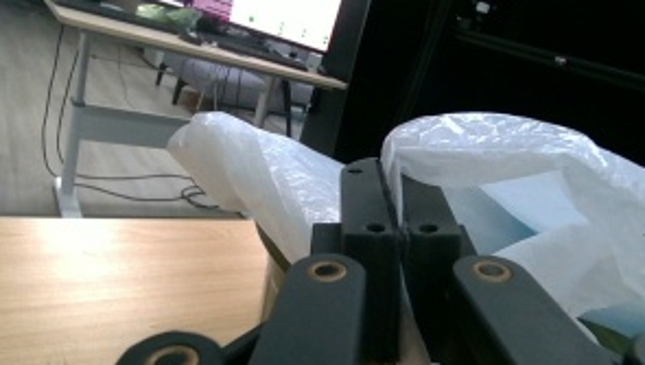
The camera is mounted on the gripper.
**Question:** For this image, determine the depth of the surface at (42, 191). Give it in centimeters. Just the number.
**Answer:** 191.5

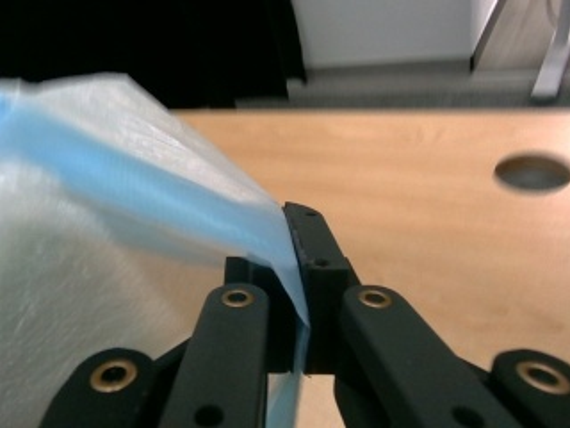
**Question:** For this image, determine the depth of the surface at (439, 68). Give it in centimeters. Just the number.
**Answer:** 163.1

